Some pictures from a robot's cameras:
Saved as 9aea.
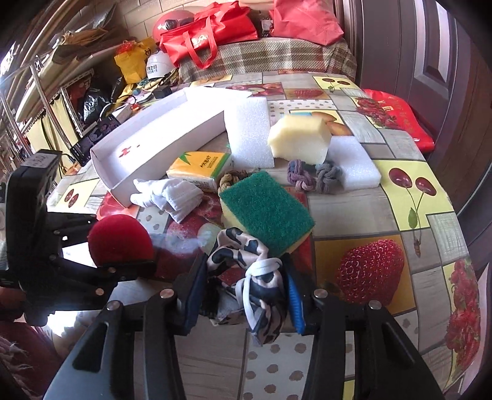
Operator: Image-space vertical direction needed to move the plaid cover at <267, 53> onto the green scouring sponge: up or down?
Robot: down
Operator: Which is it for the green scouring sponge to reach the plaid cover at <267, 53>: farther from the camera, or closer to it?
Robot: farther
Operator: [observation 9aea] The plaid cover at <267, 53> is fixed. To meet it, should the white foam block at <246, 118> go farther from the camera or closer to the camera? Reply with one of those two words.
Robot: farther
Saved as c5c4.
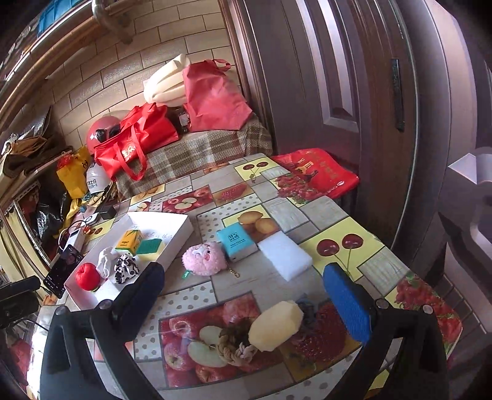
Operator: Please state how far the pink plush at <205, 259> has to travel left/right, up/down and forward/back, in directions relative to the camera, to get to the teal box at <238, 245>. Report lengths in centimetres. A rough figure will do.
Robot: right by 5, up by 2, forward by 3
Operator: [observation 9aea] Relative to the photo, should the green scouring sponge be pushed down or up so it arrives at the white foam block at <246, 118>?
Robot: up
